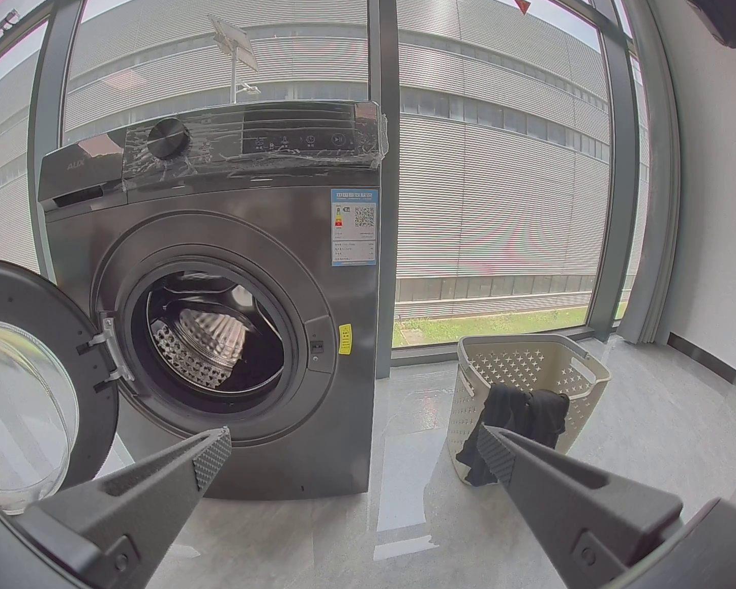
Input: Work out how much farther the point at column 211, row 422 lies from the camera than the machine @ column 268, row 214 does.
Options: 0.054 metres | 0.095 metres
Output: 0.095 metres
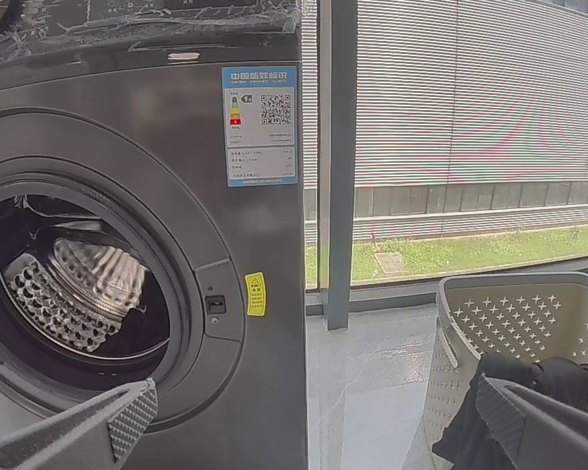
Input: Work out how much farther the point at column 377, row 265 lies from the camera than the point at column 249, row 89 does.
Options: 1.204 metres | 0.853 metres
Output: 0.853 metres
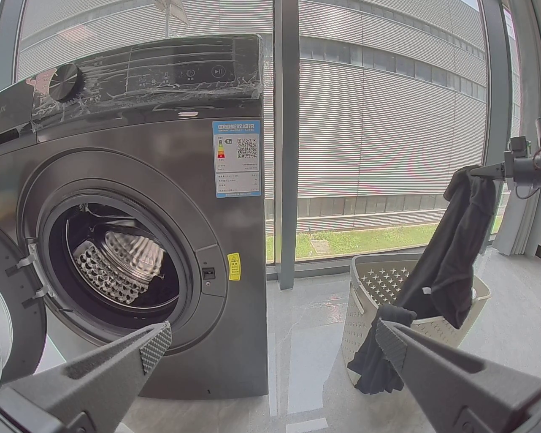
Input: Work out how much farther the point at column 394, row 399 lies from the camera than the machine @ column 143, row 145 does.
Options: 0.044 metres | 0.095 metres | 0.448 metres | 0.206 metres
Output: 0.206 metres
